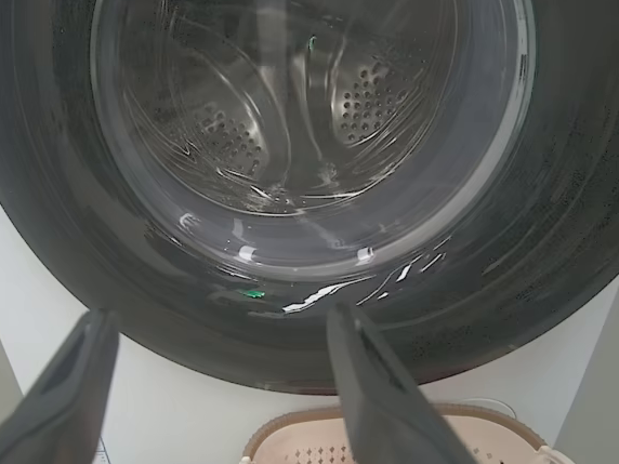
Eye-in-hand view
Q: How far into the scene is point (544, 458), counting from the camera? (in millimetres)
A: about 524 mm
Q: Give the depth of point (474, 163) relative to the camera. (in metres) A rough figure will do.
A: about 0.46 m
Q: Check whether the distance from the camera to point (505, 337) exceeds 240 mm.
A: yes
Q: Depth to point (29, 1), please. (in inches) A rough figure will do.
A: about 14 in
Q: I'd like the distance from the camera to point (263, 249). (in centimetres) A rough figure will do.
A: about 49 cm
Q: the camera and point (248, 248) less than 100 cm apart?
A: yes
